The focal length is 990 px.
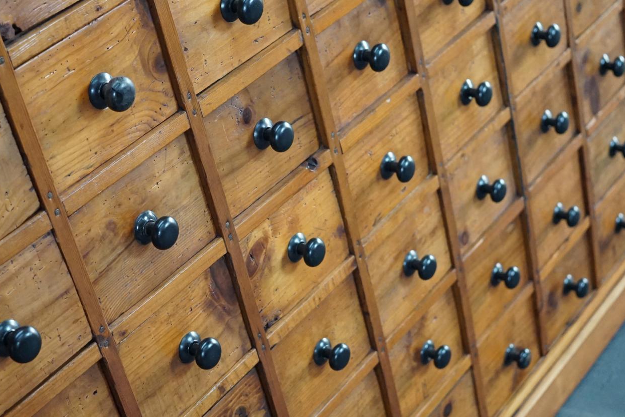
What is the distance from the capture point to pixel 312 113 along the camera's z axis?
5.38ft

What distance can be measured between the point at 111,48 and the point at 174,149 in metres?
0.18

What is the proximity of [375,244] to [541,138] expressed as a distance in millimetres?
641

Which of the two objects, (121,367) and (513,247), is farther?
(513,247)

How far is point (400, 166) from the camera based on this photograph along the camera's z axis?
5.81ft

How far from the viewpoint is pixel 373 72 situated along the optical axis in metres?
1.75

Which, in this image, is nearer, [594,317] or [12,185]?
[12,185]

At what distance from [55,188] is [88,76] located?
15 cm

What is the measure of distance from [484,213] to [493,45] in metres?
0.35

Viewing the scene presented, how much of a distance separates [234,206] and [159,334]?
0.23 meters

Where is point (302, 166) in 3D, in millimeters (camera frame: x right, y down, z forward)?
(-16, -69, 1630)

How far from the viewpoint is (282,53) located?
1.54 metres

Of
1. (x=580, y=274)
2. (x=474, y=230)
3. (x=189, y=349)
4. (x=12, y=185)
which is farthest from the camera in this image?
(x=580, y=274)

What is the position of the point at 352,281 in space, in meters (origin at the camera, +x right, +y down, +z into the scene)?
(0.07, 0.13, 1.79)

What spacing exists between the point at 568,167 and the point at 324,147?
934 millimetres

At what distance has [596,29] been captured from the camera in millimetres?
2375

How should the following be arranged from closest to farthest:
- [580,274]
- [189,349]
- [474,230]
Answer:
[189,349] < [474,230] < [580,274]

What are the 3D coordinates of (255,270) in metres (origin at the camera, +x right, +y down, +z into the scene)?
(-0.09, 0.10, 1.58)

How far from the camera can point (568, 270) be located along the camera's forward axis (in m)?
2.49

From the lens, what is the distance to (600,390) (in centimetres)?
247

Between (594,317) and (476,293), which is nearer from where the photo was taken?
(476,293)

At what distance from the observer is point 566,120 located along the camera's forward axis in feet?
7.40

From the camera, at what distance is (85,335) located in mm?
1319
